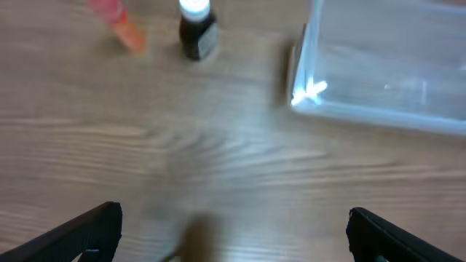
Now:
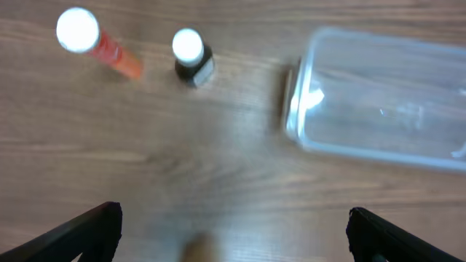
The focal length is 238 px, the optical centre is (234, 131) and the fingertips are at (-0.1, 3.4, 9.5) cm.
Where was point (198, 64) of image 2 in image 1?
[204, 22]
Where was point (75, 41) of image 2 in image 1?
out of view
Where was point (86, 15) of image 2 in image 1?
out of view
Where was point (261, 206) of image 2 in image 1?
[263, 183]
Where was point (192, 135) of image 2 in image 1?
[194, 108]
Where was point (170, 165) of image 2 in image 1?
[171, 140]
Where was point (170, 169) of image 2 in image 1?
[170, 144]
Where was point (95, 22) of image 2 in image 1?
out of view
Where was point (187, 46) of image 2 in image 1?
out of view
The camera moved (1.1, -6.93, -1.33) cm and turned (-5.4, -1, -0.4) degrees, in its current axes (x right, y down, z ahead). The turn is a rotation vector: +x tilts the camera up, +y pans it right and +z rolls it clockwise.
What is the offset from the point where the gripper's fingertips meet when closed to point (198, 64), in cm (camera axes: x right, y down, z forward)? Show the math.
In image 1: (204, 22)
Lens distortion: small
With the camera's turn undone = (204, 22) rotated by (5.4, 1, 0.4) degrees = (208, -6)
Disparity in y = -6 - 64 = -70 px
Pixels from centre = -6 - 131 = -137 px
Depth = (focal length · move down - pixels from centre · move ahead) / disparity = (238 · (-6.93) - (-137) · (-1.33)) / (-70) = (-1649.34 - 182.21) / (-70) = -1831.55 / (-70) = 26.2 cm
Right of the camera ≈ -3.9 cm
Down from the camera ≈ -7.5 cm
From the fingertips = (right, down, depth) - fingertips = (-3.9, -7.5, 26.2) - (-0.1, 3.4, 9.5) = (-3.8, -10.9, 16.7) cm
Would the fingertips close on that exact spot? no
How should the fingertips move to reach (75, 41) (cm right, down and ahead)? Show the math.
In image 1: out of view, so can't triangulate
Depth by eye ≈ 20.3 cm
Right of the camera ≈ -13.8 cm
Down from the camera ≈ -7.9 cm
From the fingertips = (right, down, depth) - fingertips = (-13.8, -7.9, 20.3) - (-0.1, 3.4, 9.5) = (-13.7, -11.3, 10.8) cm
Would the fingertips close on that exact spot? no
